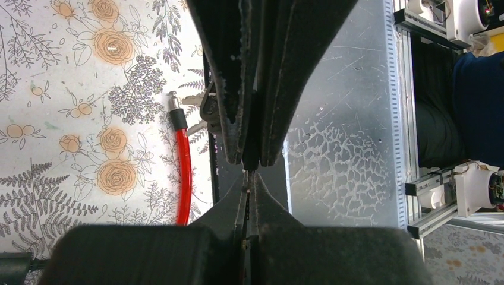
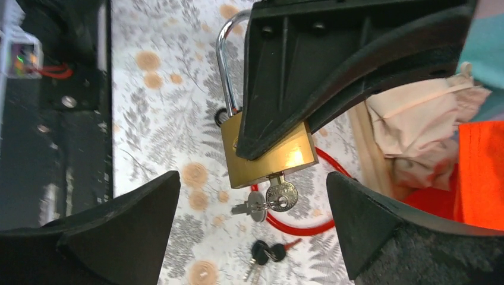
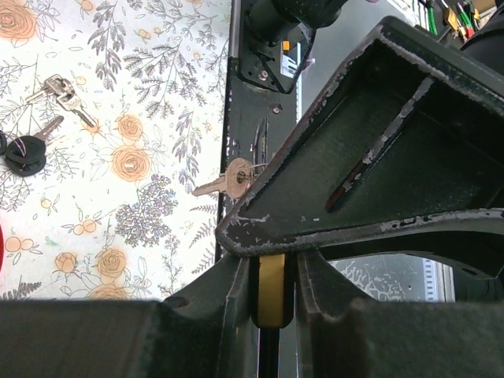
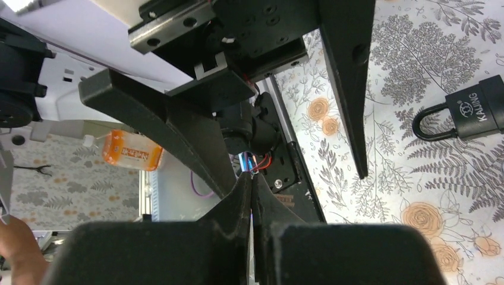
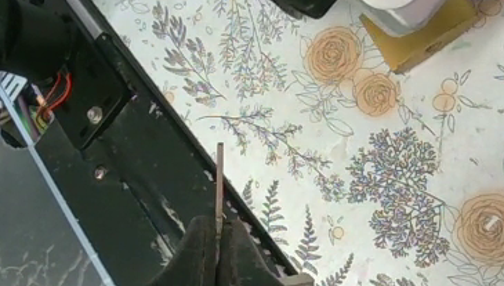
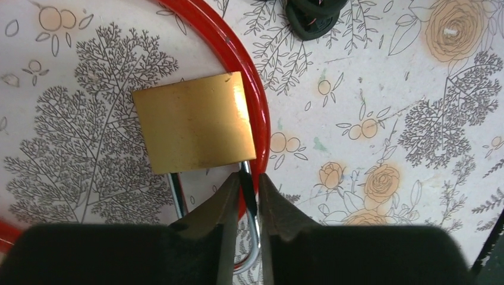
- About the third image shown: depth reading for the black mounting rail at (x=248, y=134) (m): 0.471
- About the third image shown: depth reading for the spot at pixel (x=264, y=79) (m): 0.496
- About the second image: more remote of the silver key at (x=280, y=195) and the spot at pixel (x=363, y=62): silver key at (x=280, y=195)
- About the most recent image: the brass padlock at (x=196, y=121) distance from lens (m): 0.124
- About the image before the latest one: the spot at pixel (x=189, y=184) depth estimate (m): 0.442
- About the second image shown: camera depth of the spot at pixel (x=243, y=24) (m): 0.551
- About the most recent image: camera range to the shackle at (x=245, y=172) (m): 0.142
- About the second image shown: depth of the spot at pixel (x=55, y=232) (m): 0.060
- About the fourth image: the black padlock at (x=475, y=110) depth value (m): 0.257
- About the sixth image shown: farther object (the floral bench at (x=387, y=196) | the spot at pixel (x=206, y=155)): floral bench at (x=387, y=196)
